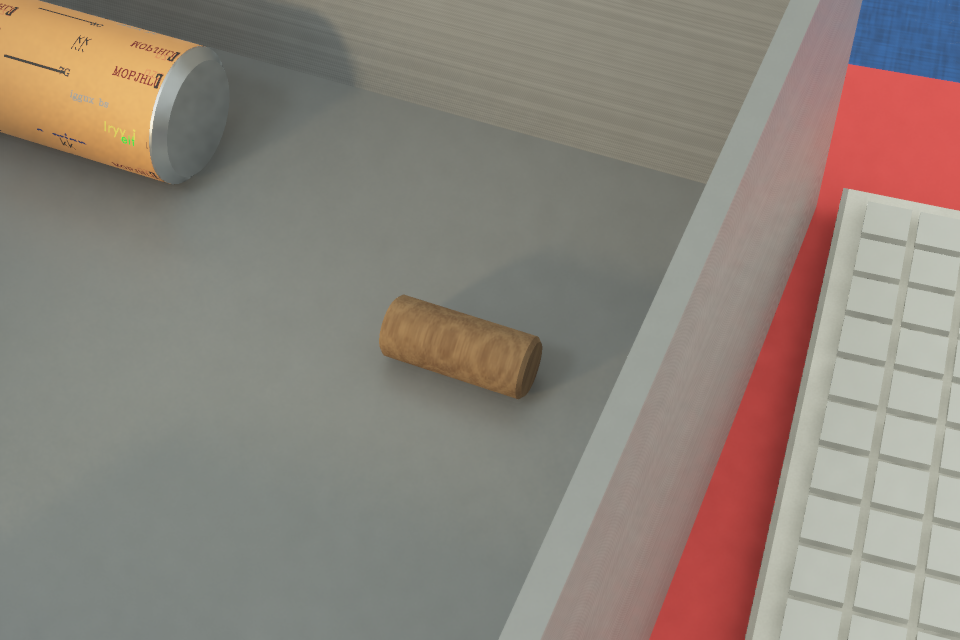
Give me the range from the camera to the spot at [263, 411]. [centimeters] 51.2
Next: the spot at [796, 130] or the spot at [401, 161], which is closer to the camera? spot at [796, 130]
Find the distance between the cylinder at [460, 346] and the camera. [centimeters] 50.3
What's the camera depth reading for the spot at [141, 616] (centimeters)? 46.2
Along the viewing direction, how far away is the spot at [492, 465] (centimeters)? 49.6
